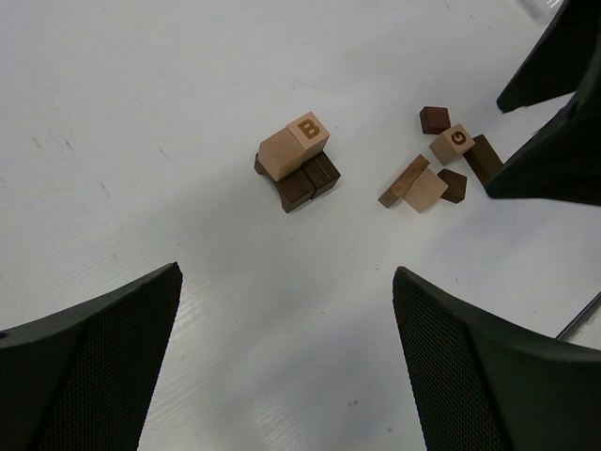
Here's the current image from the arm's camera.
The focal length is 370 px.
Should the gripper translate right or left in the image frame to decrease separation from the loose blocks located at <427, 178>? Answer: right
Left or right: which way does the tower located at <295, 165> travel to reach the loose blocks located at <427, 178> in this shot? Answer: right
